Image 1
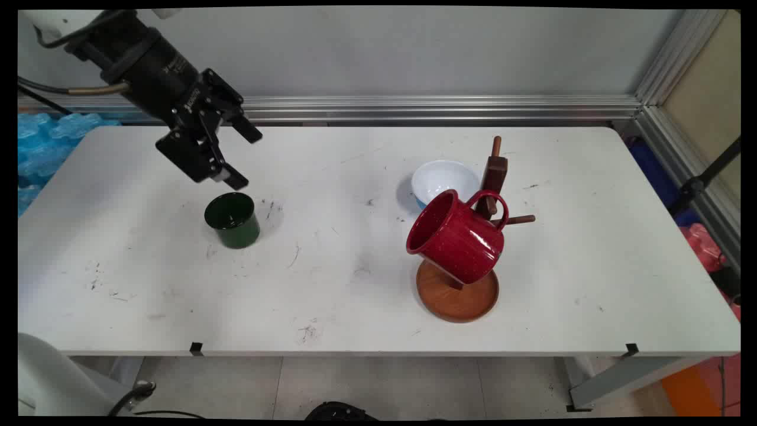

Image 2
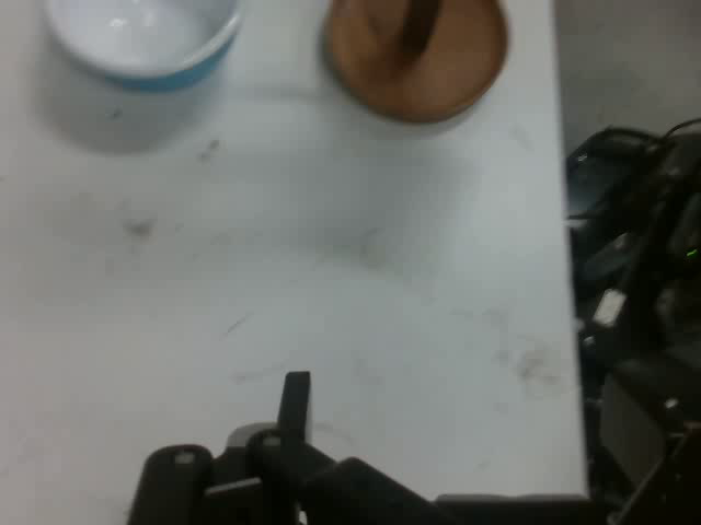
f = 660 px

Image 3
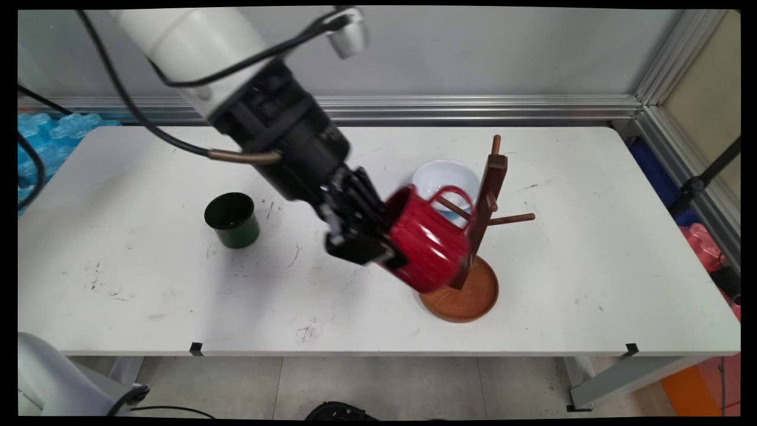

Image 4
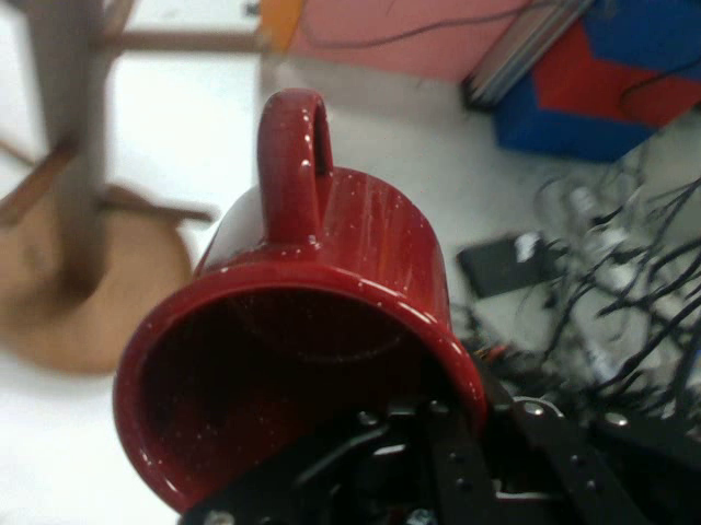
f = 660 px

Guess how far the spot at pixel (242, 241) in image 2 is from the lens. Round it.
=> Around 20 inches
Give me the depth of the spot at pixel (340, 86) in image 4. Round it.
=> Around 53 inches
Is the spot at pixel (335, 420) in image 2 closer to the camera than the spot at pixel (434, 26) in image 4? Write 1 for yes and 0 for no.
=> 1
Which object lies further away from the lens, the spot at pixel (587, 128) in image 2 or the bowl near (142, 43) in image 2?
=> The spot at pixel (587, 128) in image 2
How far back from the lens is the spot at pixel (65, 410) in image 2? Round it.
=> Around 18 inches
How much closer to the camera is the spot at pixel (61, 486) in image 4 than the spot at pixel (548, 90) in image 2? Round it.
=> 5 inches
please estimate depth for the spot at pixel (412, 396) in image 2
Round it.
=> Around 19 inches
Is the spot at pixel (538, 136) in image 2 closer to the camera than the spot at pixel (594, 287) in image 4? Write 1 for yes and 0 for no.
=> 1
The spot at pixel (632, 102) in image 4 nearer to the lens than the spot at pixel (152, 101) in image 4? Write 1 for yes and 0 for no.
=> 0
